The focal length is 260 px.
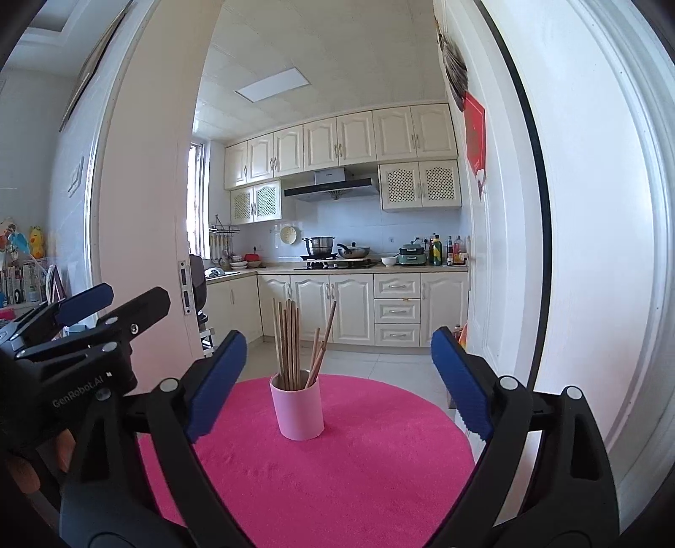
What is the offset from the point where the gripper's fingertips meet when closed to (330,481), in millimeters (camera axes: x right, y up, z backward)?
(-15, -279, -138)

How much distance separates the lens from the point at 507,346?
45.4 cm

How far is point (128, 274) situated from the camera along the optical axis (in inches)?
16.96

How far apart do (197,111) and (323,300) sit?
220.2 cm

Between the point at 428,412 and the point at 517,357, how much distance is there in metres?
0.201

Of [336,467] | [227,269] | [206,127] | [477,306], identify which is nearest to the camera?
[336,467]

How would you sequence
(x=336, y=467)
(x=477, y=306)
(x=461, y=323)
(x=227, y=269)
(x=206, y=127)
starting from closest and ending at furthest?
(x=336, y=467) < (x=477, y=306) < (x=461, y=323) < (x=206, y=127) < (x=227, y=269)

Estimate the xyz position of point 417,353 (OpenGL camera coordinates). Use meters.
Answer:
(0.695, -0.843, -2.146)

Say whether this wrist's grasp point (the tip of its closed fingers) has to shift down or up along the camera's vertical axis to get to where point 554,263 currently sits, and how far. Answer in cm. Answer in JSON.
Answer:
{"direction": "up", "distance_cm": 2.9}

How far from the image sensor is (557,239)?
0.309m

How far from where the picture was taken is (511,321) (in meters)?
0.451

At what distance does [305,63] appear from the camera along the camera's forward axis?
1.490 m

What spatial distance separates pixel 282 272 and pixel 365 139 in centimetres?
151.8

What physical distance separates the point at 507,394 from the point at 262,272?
2663 millimetres

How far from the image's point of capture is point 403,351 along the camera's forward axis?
7.210 feet

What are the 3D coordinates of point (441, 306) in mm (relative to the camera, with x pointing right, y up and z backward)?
(845, -397, -2039)

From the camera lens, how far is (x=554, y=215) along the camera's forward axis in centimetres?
31.7

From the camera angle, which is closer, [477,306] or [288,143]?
[477,306]

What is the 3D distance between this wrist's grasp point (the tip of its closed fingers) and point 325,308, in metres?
2.314

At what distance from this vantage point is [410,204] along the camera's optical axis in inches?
90.55

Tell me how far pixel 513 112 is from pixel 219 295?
2.270 meters

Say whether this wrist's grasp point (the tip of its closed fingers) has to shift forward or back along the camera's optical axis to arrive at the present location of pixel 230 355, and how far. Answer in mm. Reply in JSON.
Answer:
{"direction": "back", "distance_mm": 36}

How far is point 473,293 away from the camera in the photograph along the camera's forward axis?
39.42 inches

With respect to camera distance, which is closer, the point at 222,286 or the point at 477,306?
the point at 477,306

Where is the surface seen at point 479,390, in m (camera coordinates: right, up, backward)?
(0.046, -0.044, -0.069)

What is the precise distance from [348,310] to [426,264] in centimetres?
82.6

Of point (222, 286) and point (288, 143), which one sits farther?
point (288, 143)
